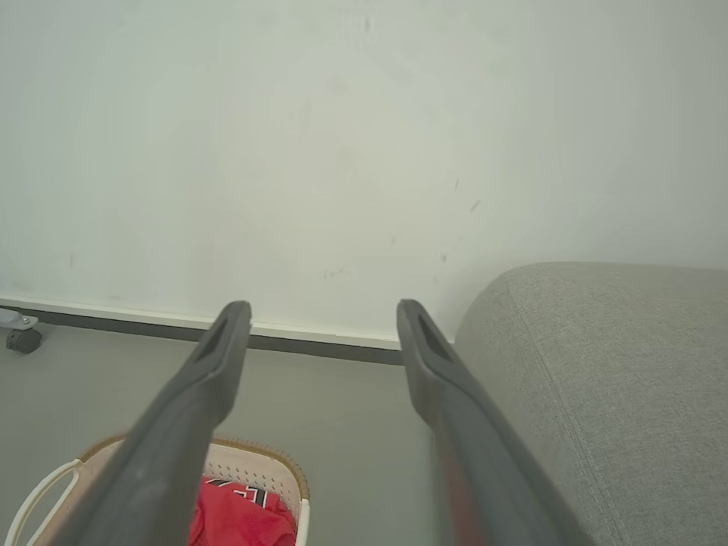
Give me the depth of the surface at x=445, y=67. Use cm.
Estimated at 51.5 centimeters.
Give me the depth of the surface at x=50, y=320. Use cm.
Estimated at 80.8 centimeters.
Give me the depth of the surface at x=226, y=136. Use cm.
Estimated at 58.3 centimeters.
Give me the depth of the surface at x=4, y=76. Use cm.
Estimated at 56.8 centimeters.
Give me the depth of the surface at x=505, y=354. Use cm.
Estimated at 39.1 centimeters.
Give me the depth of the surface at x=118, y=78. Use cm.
Estimated at 55.7 centimeters.
